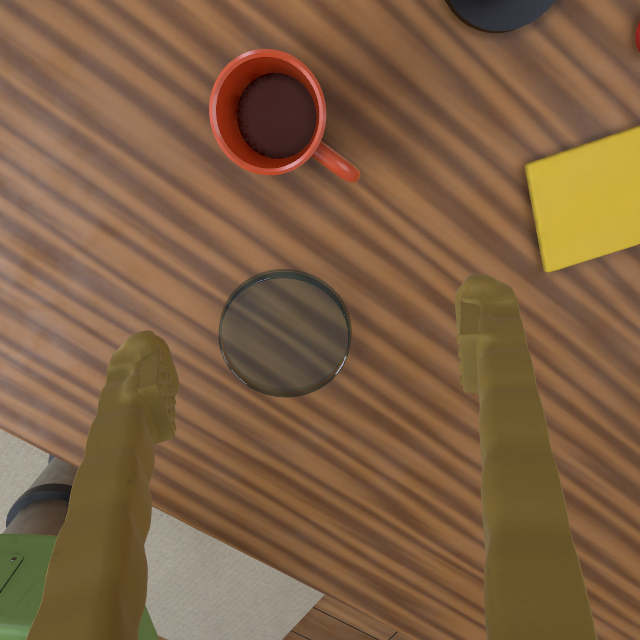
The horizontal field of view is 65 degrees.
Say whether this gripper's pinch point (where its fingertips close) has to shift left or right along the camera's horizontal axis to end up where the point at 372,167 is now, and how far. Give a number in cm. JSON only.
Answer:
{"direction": "right", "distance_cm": 4.3}

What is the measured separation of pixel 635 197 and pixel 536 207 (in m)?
0.075

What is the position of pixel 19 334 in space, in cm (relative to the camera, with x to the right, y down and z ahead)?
(-25.9, 1.3, 43.1)

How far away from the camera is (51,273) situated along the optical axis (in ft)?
1.350

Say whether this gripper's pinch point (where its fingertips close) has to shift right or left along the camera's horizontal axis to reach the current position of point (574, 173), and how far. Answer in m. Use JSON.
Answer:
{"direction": "right", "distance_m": 0.194}

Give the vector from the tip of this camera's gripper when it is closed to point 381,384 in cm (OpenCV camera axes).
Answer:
(5.8, 5.3, 27.6)

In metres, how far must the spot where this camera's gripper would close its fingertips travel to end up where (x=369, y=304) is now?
0.254

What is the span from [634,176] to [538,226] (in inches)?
3.01

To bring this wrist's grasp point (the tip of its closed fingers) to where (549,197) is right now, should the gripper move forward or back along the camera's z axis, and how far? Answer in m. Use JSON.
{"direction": "forward", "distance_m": 0.210}

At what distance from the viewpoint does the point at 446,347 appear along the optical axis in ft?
1.434

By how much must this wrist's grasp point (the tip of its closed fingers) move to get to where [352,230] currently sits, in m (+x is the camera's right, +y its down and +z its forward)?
(0.028, -0.077, 0.226)

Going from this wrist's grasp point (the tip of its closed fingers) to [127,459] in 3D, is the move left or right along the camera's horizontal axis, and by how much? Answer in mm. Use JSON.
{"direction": "left", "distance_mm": 39}

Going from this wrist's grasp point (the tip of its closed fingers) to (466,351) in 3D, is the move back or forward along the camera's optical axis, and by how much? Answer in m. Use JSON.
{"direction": "back", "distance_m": 0.041}

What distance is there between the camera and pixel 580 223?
0.391m

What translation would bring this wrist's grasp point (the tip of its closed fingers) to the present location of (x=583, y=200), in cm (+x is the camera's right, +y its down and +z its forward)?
(20.5, -9.7, 21.1)

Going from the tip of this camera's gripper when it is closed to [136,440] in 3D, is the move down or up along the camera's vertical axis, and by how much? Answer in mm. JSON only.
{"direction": "down", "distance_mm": 23}

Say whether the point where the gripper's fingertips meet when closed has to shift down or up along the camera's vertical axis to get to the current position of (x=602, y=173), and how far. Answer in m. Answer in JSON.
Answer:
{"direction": "up", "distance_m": 0.116}

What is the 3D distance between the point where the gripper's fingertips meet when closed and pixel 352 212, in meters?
0.241

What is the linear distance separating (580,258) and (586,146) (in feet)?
0.281

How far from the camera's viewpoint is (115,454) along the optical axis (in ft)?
0.361
